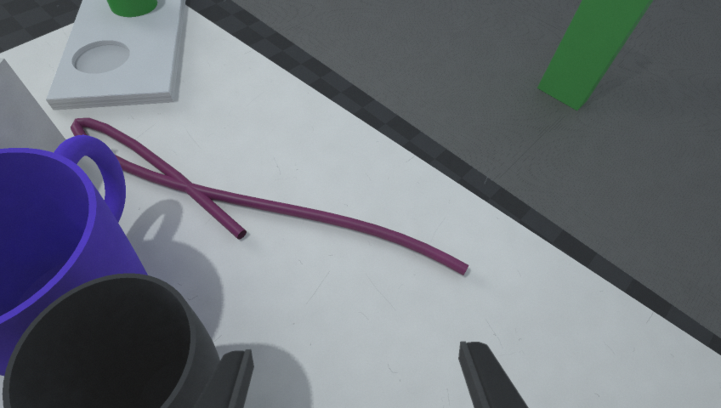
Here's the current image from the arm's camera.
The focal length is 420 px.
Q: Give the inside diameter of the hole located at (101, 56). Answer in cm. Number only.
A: 4.1
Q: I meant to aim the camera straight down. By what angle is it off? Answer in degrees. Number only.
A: 35
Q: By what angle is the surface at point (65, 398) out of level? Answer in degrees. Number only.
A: 88
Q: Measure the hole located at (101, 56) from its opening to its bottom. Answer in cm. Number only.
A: 0.4
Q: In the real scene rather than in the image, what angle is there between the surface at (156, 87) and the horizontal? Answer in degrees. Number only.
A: 1
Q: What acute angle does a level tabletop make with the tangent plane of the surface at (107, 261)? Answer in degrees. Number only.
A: 87
